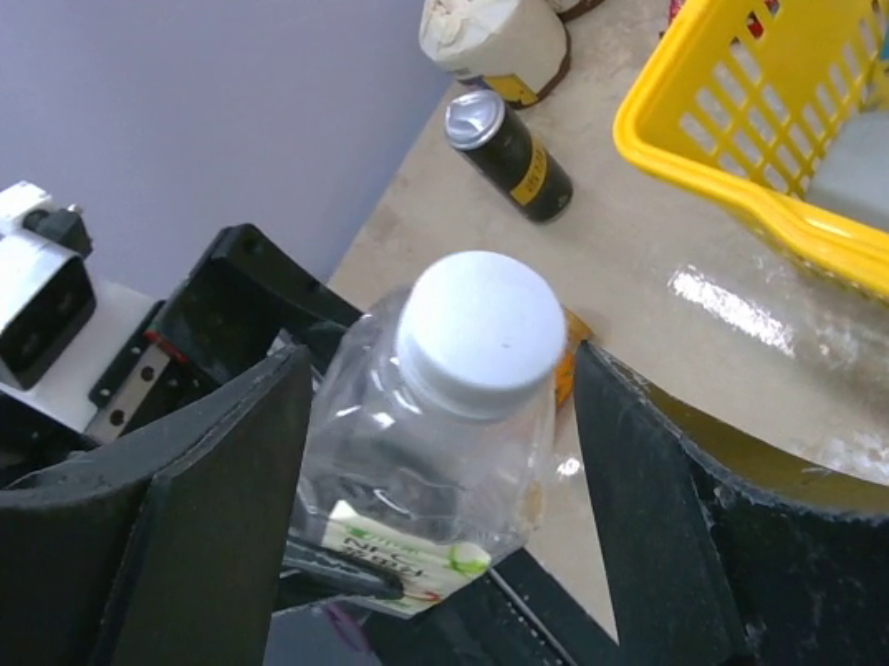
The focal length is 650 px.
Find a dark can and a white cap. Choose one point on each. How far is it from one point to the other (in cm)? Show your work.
Dark can: at (489, 135), depth ≈ 50.9 cm
White cap: at (482, 333), depth ≈ 15.6 cm
Difference across the image ≈ 12.8 cm
Depth difference = 50.9 − 15.6 = 35.3 cm
Straight-line distance = √(difference across the image² + depth difference²) = √(12.8² + 35.3²) = 37.5 cm
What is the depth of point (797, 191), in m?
0.430
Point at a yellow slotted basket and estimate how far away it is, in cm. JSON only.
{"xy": [732, 115], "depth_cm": 35.9}
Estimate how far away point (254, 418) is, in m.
0.105
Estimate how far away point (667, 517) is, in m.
0.085
